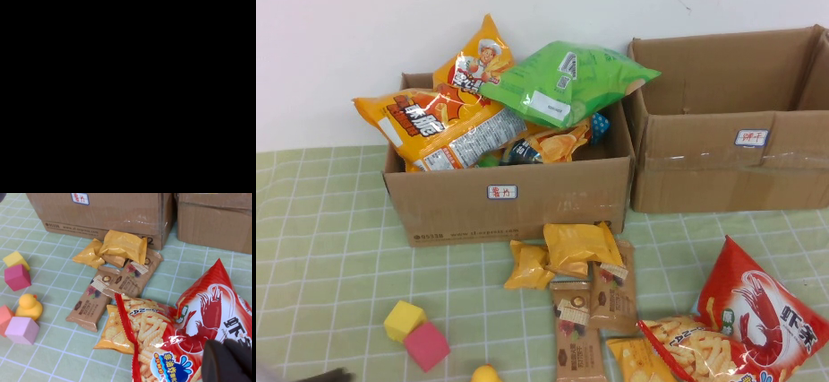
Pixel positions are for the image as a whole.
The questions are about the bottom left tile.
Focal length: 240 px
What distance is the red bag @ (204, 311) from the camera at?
around 32.5 cm

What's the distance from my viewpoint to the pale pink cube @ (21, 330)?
around 39.3 cm

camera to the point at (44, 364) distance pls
around 39.7 cm

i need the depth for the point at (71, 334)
around 42.2 cm

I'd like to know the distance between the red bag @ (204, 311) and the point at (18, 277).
around 35.5 cm

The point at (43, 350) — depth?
around 41.1 cm

